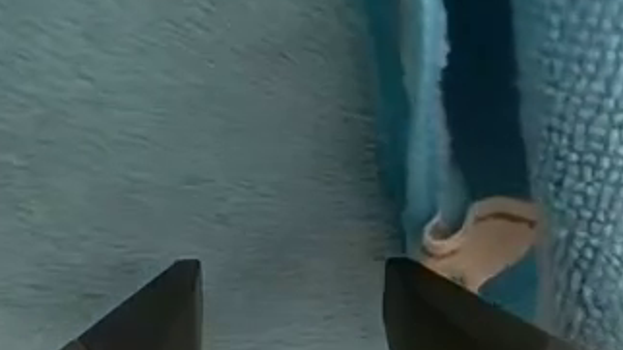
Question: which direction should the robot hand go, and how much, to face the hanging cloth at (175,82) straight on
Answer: 0.023 meters left and 0.031 meters up

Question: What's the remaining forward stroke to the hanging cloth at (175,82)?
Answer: Approx. 0.022 meters

